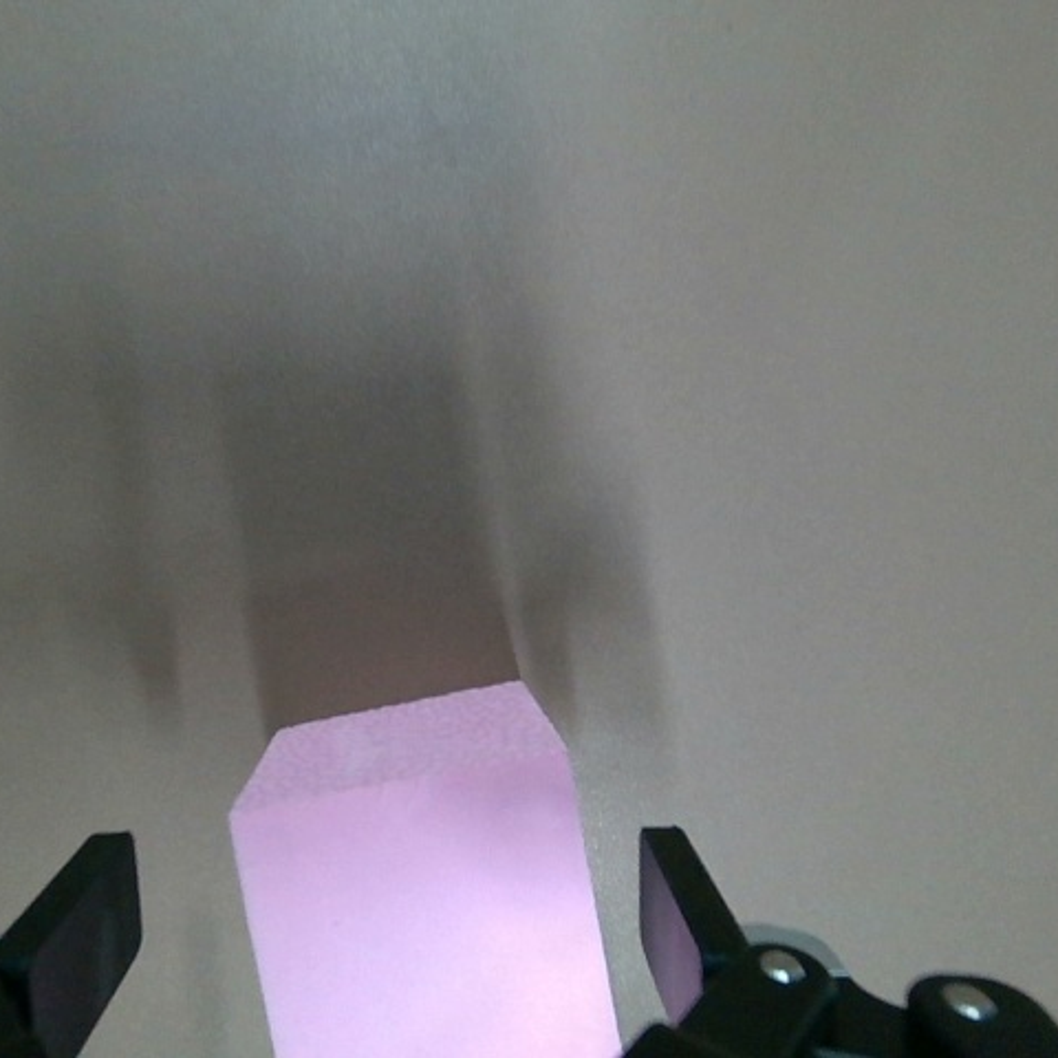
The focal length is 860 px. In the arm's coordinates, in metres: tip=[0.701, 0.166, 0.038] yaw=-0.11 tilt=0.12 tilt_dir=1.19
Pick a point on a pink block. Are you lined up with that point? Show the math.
Pink block: pixel (411, 882)
Spot straight below the gripper: (392, 843)
Offset right in the picture ≈ 0.004 m
Offset up in the picture ≈ -0.001 m
Picture right, in the arm's axes = (cos(yaw), sin(yaw)) = (cos(-0.11), sin(-0.11)) = (0.994, -0.110)
Picture up, in the arm's axes = (-sin(yaw), cos(yaw)) = (0.110, 0.994)
Move = offset right × picture right + offset up × picture up = 0.004 × (0.994, -0.110) + (-0.001) × (0.110, 0.994) = (0.004, -0.001) m
New position = tip + move = (0.701, 0.166) + (0.004, -0.001) = (0.705, 0.165) m
Length of the move = √(0.004² + (-0.001)²) = 0.004 m
Lined up (within 0.02 m)? 0.004 < 0.02, so yes
